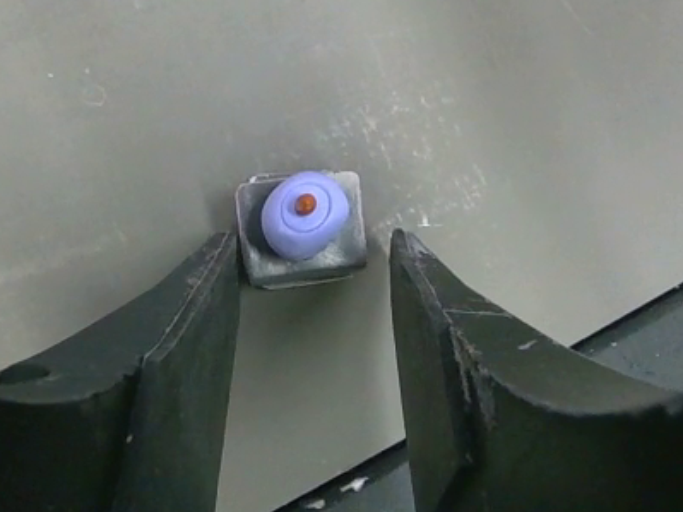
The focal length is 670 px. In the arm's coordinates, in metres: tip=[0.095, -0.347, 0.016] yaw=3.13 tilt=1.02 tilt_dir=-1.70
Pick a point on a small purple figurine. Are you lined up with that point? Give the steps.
Small purple figurine: pixel (305, 213)
Spot straight below the gripper: (312, 249)
Error right in the picture ≈ -0.006 m
Error up in the picture ≈ 0.006 m
Picture right, in the arm's axes = (cos(yaw), sin(yaw)) = (cos(3.13), sin(3.13)) = (-1.000, 0.012)
Picture up, in the arm's axes = (-sin(yaw), cos(yaw)) = (-0.012, -1.000)
Move = error right * picture right + error up * picture up = -0.006 * (-1.000, 0.012) + 0.006 * (-0.012, -1.000) = (0.006, -0.006) m
Target = tip + move = (0.095, -0.347) + (0.006, -0.006) = (0.101, -0.353) m
Distance to move = sqrt(0.006^2 + (-0.006)^2) = 0.008 m
Lined up (within 0.02 m)? 0.008 < 0.02, so yes
